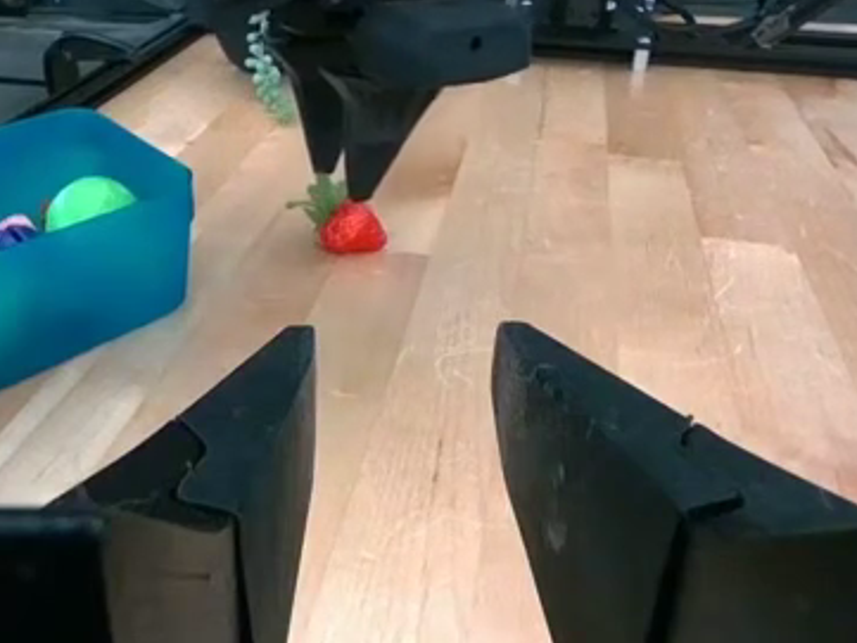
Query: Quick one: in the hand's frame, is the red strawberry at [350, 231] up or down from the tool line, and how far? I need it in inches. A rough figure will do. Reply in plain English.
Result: Move the gripper 3 in down.
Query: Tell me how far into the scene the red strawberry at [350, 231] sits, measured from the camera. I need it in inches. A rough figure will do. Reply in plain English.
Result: Its depth is about 16 in.
